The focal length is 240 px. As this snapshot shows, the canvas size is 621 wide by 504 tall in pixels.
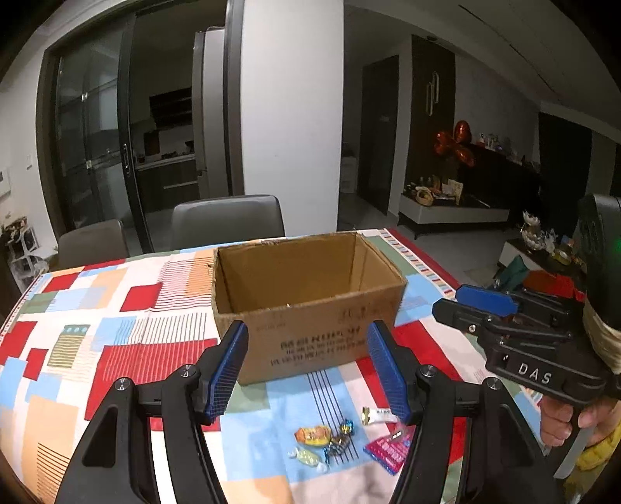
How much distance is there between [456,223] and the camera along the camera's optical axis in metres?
2.602

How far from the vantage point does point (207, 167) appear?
1.406 metres

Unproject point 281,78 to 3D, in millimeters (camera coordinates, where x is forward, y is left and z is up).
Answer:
(1019, 145, 1020)

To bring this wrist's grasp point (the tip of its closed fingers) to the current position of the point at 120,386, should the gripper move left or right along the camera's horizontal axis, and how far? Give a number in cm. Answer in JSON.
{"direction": "left", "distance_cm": 6.8}

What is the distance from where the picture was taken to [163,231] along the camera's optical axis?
2.427 meters

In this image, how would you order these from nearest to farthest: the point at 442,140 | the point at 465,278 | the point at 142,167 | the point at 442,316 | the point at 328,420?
1. the point at 442,316
2. the point at 328,420
3. the point at 465,278
4. the point at 442,140
5. the point at 142,167

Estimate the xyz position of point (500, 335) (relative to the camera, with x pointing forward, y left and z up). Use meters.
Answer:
(0.098, -0.110, -0.041)

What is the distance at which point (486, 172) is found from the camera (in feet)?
7.644

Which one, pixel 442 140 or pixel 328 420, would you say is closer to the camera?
pixel 328 420

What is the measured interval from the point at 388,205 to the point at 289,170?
188.7cm

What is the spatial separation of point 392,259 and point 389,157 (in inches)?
98.62

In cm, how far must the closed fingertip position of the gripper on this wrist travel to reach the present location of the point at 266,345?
15.2

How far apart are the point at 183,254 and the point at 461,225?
10.355 ft

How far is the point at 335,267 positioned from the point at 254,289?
0.144 meters

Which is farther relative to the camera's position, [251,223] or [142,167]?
[142,167]

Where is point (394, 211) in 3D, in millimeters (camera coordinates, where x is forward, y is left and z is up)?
(2731, -1056, 631)

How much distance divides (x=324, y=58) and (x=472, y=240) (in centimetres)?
254.9

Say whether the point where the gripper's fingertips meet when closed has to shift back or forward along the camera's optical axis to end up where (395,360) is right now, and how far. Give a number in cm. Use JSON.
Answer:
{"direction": "back", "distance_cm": 5.1}

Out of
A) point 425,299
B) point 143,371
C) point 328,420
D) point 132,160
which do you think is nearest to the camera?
point 328,420

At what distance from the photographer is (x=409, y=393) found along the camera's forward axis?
0.206 ft

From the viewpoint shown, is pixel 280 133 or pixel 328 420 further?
pixel 280 133

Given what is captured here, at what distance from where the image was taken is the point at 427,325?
40.5 cm

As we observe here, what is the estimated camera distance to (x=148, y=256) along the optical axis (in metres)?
0.609

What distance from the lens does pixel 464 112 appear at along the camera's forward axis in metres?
1.996

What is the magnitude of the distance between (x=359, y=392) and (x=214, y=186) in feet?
4.953

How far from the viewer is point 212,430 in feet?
0.789

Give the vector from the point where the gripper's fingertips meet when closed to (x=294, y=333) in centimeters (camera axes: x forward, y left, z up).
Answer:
(13.3, 1.5, -4.5)
